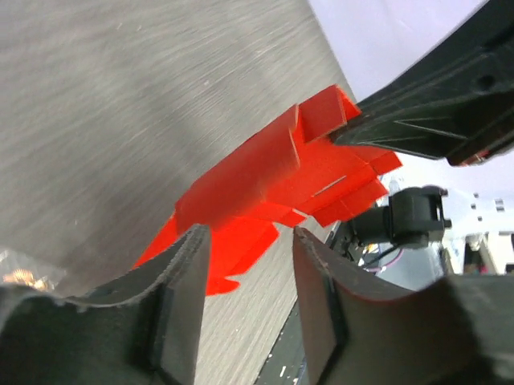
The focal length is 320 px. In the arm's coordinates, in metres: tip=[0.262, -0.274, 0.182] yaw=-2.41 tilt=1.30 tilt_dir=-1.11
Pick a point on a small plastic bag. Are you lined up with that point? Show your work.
Small plastic bag: pixel (20, 269)
Spot straight below the gripper: (113, 260)
Error right in the image ≈ -0.064 m
Error up in the image ≈ -0.011 m
Image right, in the arm's axes = (cos(yaw), sin(yaw)) = (cos(-2.41), sin(-2.41)) = (-0.744, -0.668)
Image up, in the arm's axes = (-sin(yaw), cos(yaw)) = (0.668, -0.744)
Move = error right × image right + error up × image up = -0.064 × (-0.744, -0.668) + (-0.011) × (0.668, -0.744) = (0.040, 0.051) m
Target = tip + move = (0.262, -0.274) + (0.040, 0.051) = (0.302, -0.223) m
Distance to move = √(0.040² + 0.051²) = 0.065 m
Lined up (within 0.02 m)? 0.065 ≥ 0.02, so no
